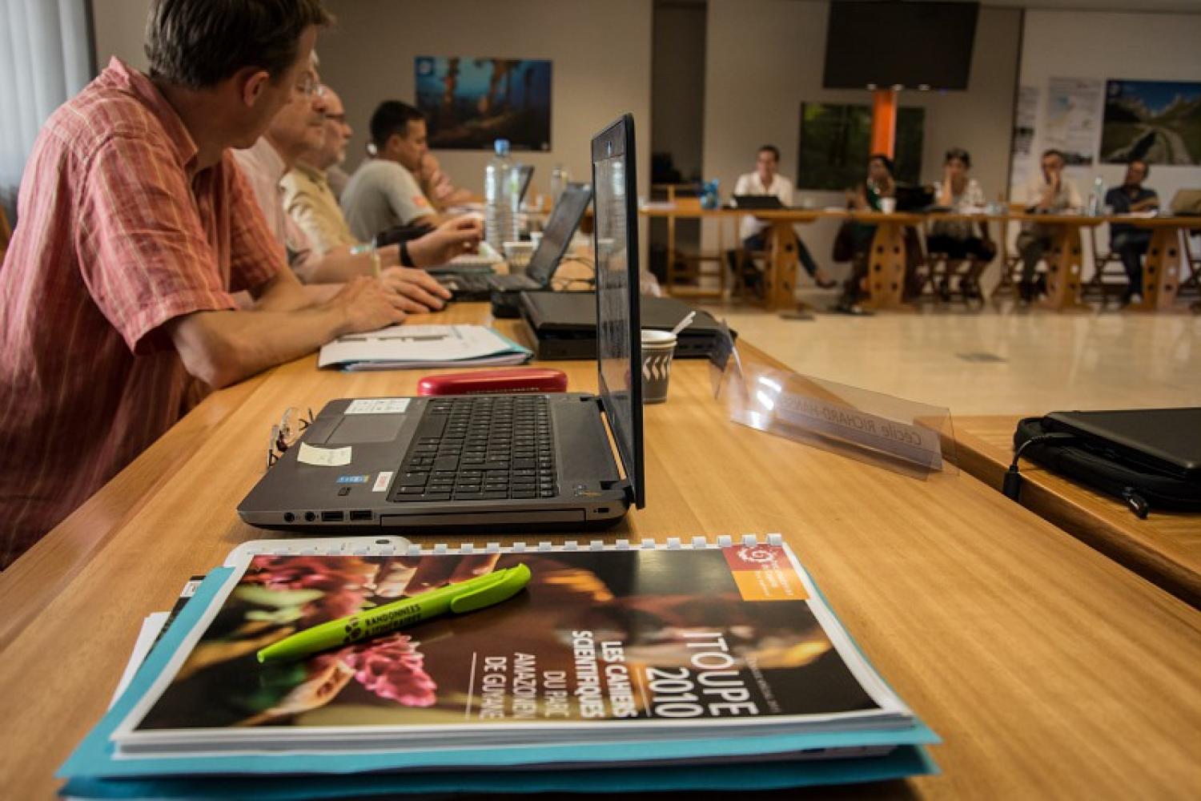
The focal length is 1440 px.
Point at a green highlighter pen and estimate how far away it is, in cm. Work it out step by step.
Location: (403, 613)
Endpoints: (259, 657), (528, 575)
Size in the image = √((528 - 259)² + (657 - 575)²) = 281 px
Physical size ≈ 12.7 cm
Distance = focal length · physical size / size in the image = 1440 · 12.7 / 281 = 65.1 cm
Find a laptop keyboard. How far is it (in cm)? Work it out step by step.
Location: (479, 452)
Endpoints: (400, 468), (552, 437)
Size in the image = √((552 - 400)² + (468 - 437)²) = 155 px
Physical size ≈ 9.3 cm
Distance = focal length · physical size / size in the image = 1440 · 9.3 / 155 = 86.4 cm
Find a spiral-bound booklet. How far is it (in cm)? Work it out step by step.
Location: (516, 657)
Endpoints: (161, 675), (852, 645)
Size in the image = √((852 - 161)² + (675 - 645)²) = 692 px
Physical size ≈ 29.8 cm
Distance = focal length · physical size / size in the image = 1440 · 29.8 / 692 = 62.0 cm
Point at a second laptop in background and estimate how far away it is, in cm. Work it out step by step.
Location: (540, 257)
Endpoints: (460, 300), (591, 199)
Size in the image = √((591 - 460)² + (300 - 199)²) = 165 px
Physical size ≈ 20.3 cm
Distance = focal length · physical size / size in the image = 1440 · 20.3 / 165 = 177.2 cm
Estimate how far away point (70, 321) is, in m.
1.23
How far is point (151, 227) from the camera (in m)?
1.16
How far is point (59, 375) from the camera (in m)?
1.25
